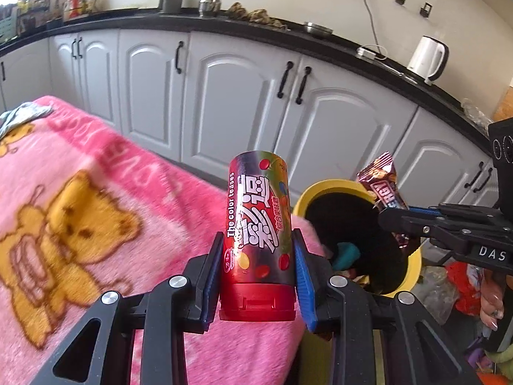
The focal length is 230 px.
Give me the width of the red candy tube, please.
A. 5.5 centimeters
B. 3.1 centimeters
B.
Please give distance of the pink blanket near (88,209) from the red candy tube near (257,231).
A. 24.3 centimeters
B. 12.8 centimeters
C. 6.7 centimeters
A.
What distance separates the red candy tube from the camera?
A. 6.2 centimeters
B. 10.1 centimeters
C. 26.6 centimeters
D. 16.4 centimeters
B.
